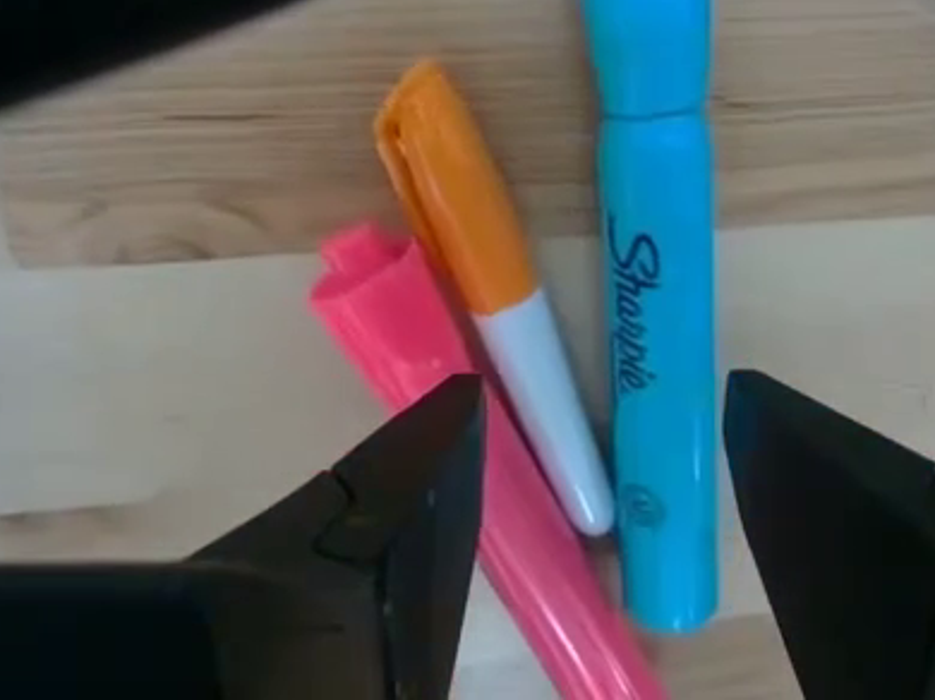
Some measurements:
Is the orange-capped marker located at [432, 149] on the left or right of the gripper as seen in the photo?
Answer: Left.
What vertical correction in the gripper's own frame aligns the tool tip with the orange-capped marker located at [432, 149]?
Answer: Up: 0.034 m.
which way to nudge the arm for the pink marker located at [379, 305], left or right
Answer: Left.
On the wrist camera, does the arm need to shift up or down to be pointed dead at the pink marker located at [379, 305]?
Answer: Up.
